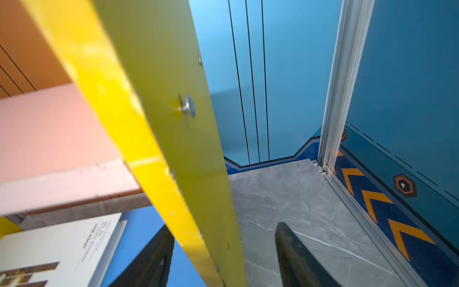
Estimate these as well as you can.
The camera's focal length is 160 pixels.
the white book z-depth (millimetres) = 286
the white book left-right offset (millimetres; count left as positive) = 292
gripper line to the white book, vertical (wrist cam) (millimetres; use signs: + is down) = 214
